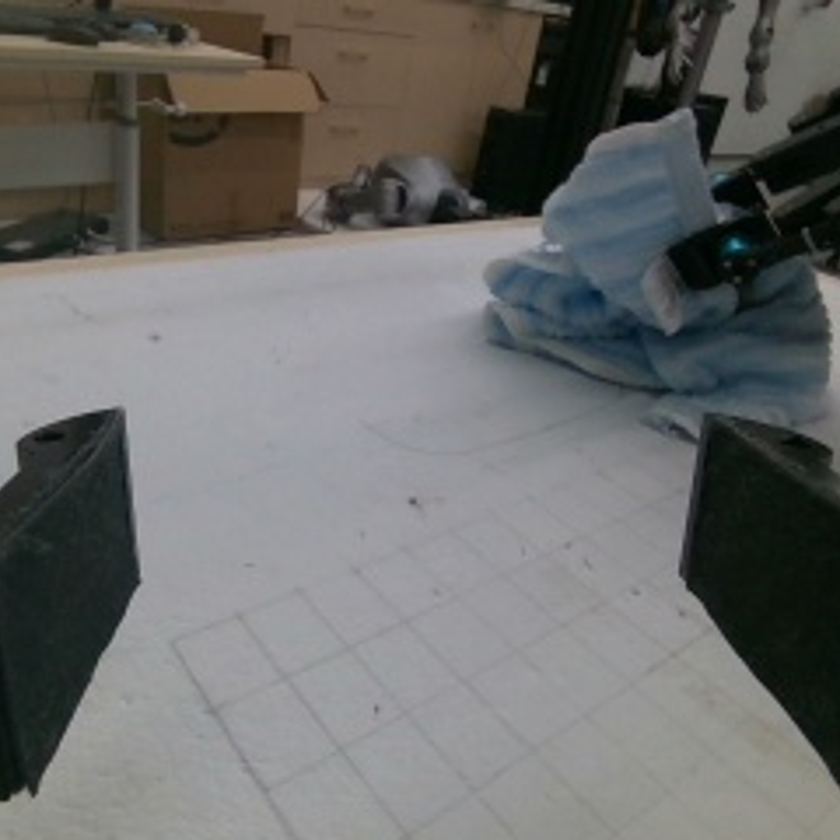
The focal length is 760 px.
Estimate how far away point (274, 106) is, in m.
2.312
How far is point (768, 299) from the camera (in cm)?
35.0
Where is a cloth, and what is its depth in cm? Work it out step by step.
Pixel: (726, 344)
Endpoints: (554, 195), (815, 418)
Apparent span = sqrt((815 - 554)**2 + (418 - 195)**2) = 343 px
Real span ~ 16.2 cm
Depth = focal length * real span / apparent span = 760 * 16.2 / 343 = 35.9 cm
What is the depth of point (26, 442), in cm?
9.1
